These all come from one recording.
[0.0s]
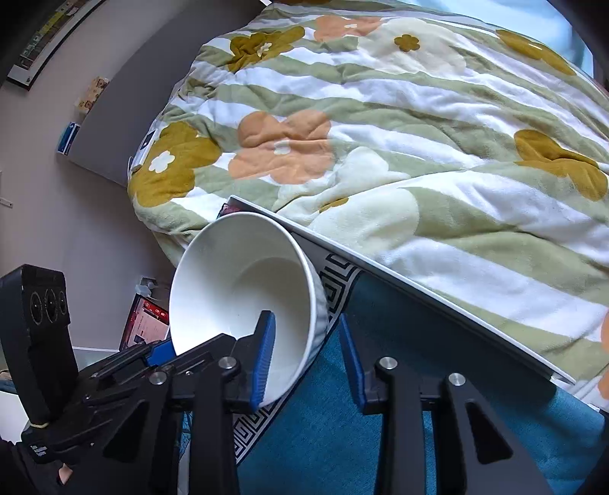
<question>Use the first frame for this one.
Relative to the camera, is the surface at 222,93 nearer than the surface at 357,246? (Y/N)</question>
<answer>N</answer>
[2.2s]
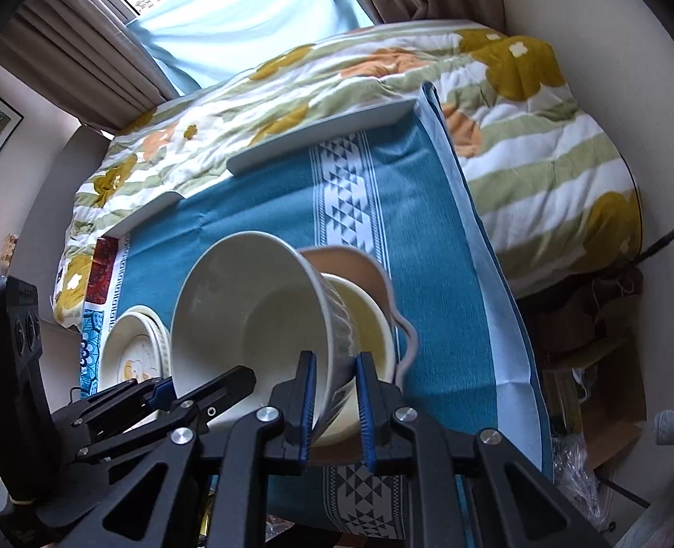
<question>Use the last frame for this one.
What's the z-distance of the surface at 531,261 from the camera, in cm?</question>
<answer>40.5 cm, roughly.</answer>
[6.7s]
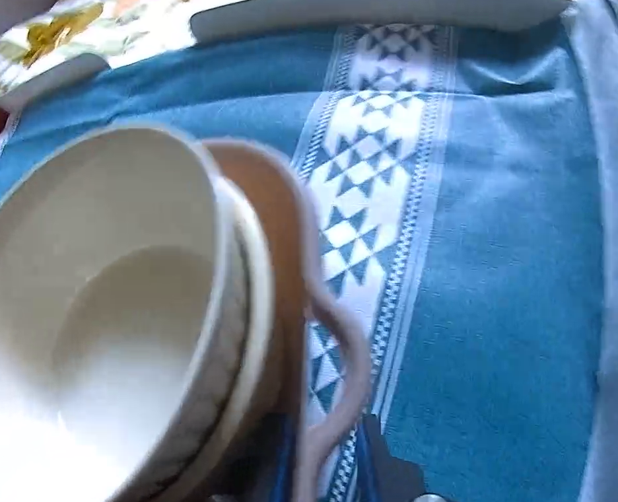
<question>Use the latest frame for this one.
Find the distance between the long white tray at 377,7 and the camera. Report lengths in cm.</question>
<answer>Close to 21.4 cm.</answer>
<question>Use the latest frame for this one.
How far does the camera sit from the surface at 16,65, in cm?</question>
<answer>It's about 82.7 cm away.</answer>
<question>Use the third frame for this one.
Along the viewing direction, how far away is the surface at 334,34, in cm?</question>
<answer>Close to 22.8 cm.</answer>
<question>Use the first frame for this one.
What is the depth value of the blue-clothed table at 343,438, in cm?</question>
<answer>Estimated at 12.1 cm.</answer>
